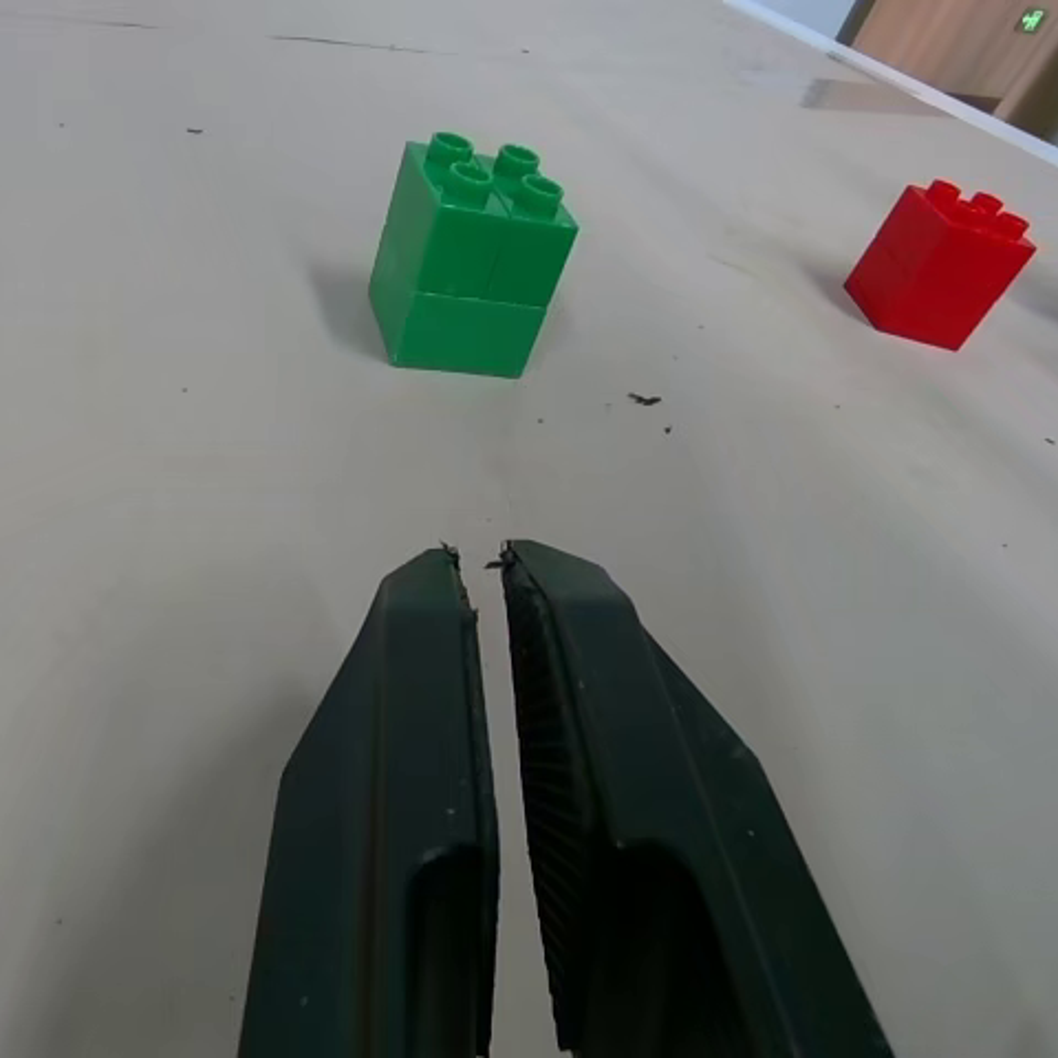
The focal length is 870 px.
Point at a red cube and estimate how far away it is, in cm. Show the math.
Position in the image: (946, 254)
Edges: (885, 223), (991, 305)
Size in the image = √((991 − 885)² + (305 − 223)²) = 134 px
Physical size ≈ 4.1 cm
Depth = focal length × physical size / size in the image = 870 × 4.1 / 134 = 26.6 cm
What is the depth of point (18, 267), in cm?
18.4
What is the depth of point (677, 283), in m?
0.266
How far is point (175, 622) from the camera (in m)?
0.127
